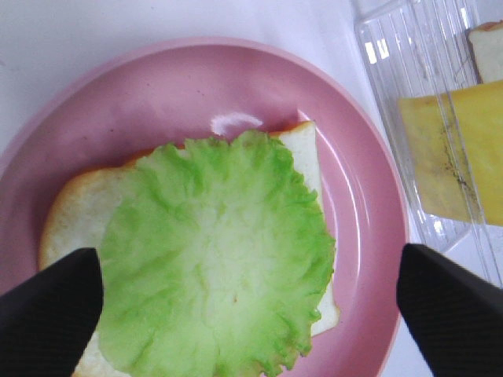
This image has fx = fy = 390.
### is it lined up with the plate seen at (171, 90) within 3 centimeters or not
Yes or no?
No

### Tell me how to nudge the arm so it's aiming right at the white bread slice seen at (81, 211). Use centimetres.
6.1 centimeters to the left and 0.8 centimeters up

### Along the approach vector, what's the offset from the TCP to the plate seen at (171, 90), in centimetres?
7.0 centimeters

